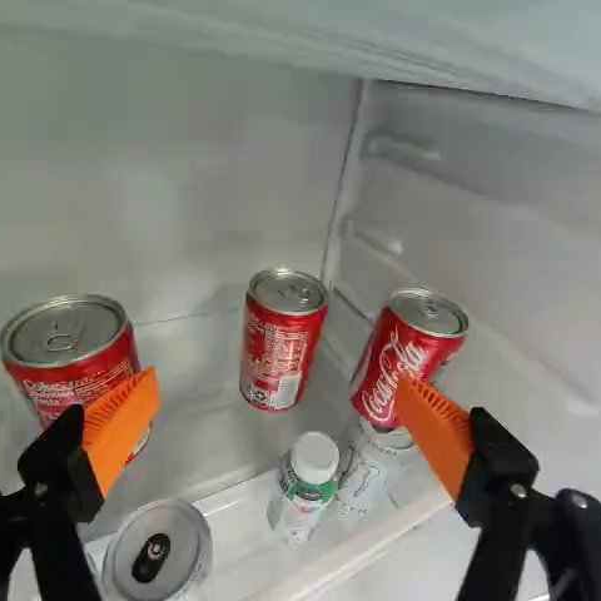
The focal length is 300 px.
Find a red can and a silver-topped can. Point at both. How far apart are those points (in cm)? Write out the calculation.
Red can: pixel (279, 339), depth ≈ 18.5 cm
Silver-topped can: pixel (157, 551), depth ≈ 17.5 cm
Offset across the image ≈ 14.4 cm
Depth offset = 18.5 - 17.5 = 1.0 cm
Distance = √(offset across the image² + depth offset²) = √(14.4² + 1.0²) = 14.4 cm
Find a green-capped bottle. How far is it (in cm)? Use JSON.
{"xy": [301, 490], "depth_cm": 25.3}
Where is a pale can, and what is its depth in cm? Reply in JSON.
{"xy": [368, 473], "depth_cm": 27.2}
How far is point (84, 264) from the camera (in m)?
0.271
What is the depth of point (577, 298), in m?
0.179
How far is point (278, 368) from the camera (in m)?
0.194
